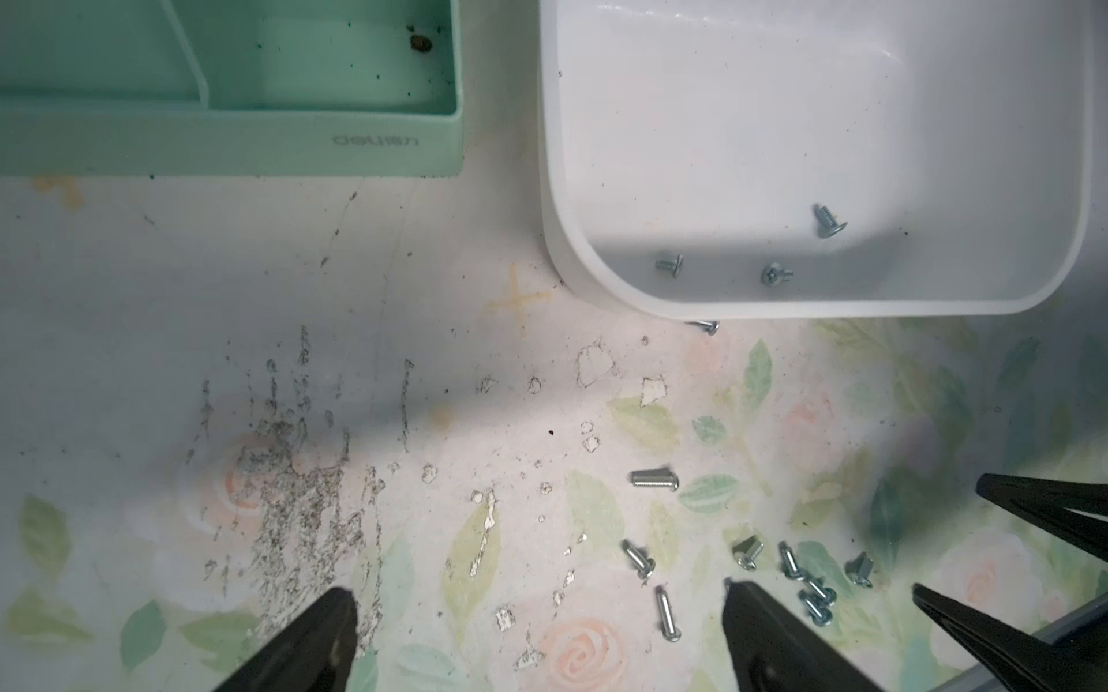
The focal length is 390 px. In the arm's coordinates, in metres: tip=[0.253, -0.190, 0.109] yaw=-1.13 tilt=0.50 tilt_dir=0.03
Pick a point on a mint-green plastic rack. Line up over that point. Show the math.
Mint-green plastic rack: at (240, 143)
Where the gripper would land: (500, 474)
Gap right in the image ≈ -0.099 m
Gap up in the image ≈ 0.128 m
Image right, in the arm's axes = (cos(yaw), sin(yaw)) = (cos(-1.13), sin(-1.13)) = (0.427, -0.904)
Image up, in the arm's axes = (-sin(yaw), cos(yaw)) = (0.904, 0.427)
Move = gap right · image right + gap up · image up = -0.099 · (0.427, -0.904) + 0.128 · (0.904, 0.427) = (0.073, 0.144) m
Target = tip + move = (0.253, -0.190) + (0.073, 0.144) = (0.326, -0.046) m
Length of the move = √(0.073² + 0.144²) = 0.161 m
Lined up already (within 0.02 m)? 0.161 ≥ 0.02, so no
